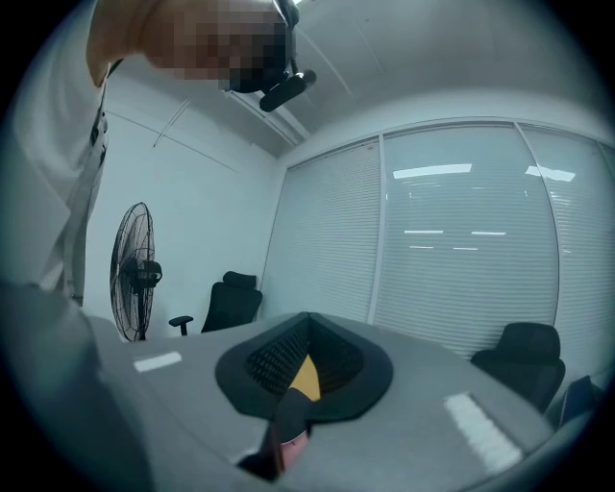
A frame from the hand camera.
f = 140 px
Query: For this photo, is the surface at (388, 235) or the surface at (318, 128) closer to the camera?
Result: the surface at (388, 235)
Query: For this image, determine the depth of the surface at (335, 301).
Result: 0.918 m
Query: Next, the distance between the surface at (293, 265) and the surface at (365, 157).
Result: 1.086 m
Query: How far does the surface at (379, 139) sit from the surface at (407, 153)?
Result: 0.290 m
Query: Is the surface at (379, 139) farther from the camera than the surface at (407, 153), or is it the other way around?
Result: the surface at (379, 139)
